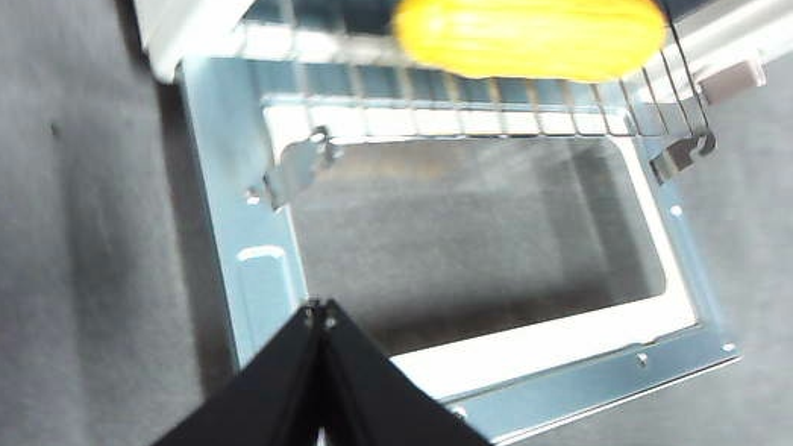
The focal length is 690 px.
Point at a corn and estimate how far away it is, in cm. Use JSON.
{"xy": [475, 23], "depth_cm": 27.1}
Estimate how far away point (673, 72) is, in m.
0.403
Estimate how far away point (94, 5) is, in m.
0.282
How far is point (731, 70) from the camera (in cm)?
39.4
